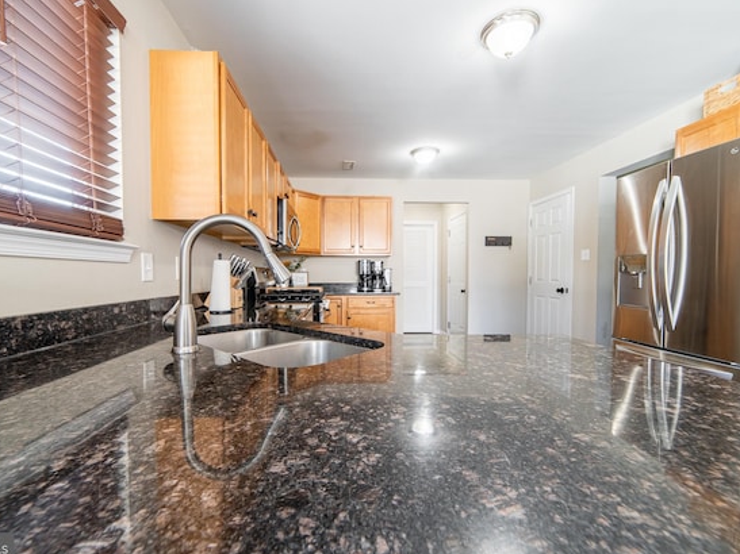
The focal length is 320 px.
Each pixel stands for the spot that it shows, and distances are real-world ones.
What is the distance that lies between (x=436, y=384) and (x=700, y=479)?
1.08ft

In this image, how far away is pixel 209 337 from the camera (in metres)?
1.25

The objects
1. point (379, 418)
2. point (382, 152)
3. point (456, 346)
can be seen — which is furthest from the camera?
point (382, 152)

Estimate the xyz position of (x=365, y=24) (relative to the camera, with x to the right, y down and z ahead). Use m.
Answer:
(-0.03, -1.29, 1.64)

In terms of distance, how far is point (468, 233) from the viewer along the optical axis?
14.8ft

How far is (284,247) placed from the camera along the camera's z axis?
310 centimetres

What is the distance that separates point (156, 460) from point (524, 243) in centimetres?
482

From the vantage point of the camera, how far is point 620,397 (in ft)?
1.81

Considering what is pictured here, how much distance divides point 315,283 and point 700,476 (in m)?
4.15

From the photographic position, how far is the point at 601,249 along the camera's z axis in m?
3.30

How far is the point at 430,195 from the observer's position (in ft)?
14.6

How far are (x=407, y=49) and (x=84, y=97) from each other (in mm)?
1579

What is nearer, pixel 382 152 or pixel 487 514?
pixel 487 514

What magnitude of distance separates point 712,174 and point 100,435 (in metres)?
2.65

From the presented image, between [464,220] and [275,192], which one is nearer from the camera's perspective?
[275,192]

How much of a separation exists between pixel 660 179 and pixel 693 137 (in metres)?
0.41

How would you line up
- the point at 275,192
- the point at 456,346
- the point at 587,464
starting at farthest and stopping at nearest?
the point at 275,192 > the point at 456,346 > the point at 587,464

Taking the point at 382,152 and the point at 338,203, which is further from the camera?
the point at 338,203

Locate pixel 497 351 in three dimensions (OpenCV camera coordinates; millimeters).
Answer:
(332, 198, 871)

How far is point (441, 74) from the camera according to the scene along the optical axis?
6.80ft

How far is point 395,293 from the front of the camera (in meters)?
3.89

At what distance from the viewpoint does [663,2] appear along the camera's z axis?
1569 mm

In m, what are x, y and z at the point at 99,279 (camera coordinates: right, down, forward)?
(-0.94, 0.01, 1.06)
